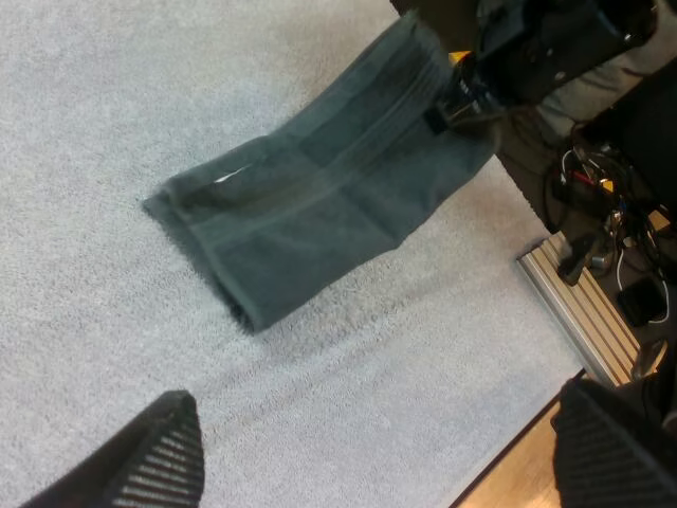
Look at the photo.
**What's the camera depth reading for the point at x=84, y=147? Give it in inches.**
17.5

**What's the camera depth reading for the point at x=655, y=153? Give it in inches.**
51.7

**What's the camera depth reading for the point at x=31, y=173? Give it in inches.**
16.4

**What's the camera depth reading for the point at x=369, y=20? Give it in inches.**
27.0

